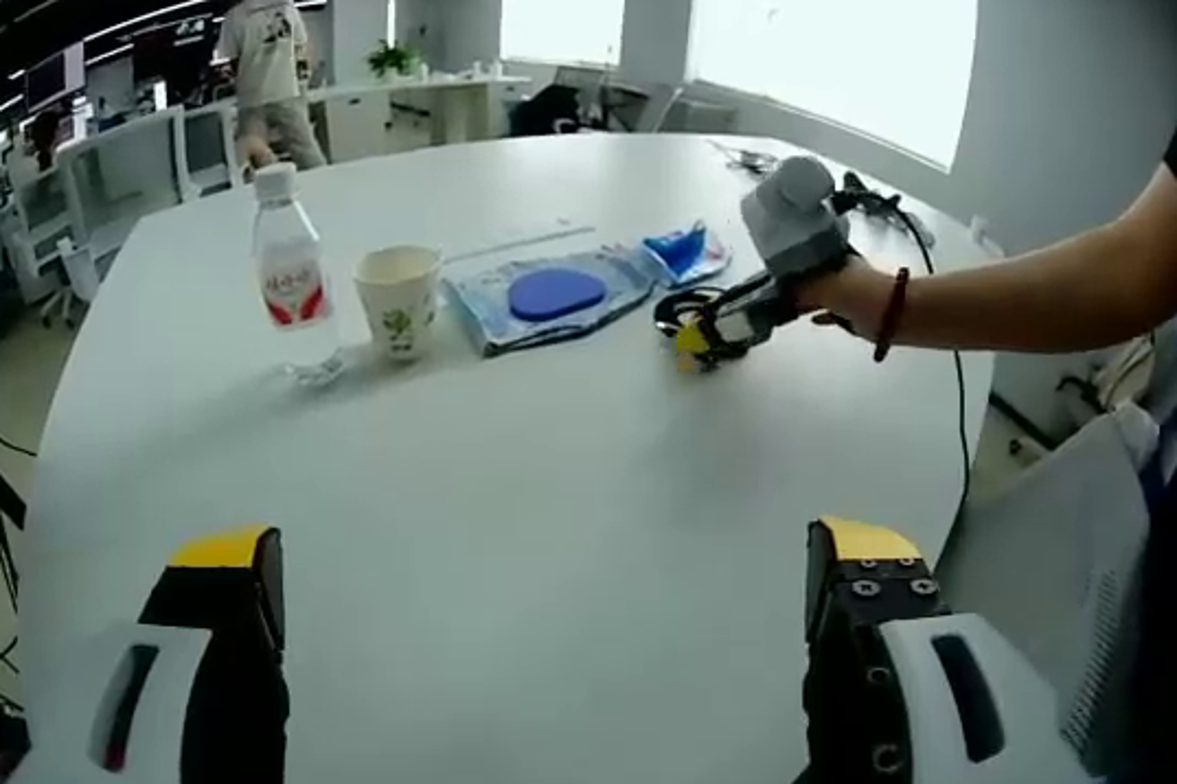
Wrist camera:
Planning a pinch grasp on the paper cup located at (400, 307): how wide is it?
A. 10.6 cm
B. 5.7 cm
B
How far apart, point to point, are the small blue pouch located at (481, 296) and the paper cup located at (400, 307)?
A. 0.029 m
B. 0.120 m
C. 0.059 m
B
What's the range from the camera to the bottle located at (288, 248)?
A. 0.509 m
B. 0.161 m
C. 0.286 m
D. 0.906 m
C
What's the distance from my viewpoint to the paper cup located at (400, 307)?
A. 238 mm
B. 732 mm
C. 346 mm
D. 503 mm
C
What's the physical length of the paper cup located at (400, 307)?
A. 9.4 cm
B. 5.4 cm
A
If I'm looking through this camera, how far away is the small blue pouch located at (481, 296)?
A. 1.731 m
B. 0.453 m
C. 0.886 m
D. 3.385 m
B
